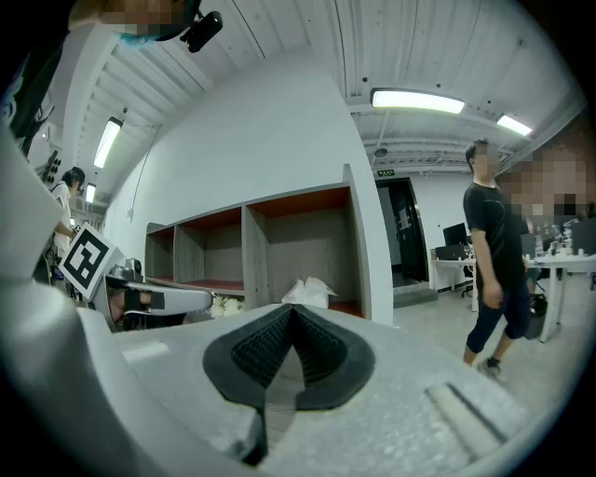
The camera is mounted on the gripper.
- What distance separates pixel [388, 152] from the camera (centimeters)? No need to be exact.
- 203 centimeters.
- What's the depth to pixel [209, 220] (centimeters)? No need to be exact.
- 39 centimeters.
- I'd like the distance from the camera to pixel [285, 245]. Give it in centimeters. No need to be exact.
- 42 centimeters.
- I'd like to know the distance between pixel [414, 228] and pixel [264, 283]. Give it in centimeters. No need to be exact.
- 326 centimeters.
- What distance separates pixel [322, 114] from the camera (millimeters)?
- 446 millimeters.
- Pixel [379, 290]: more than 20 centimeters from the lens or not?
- Yes.
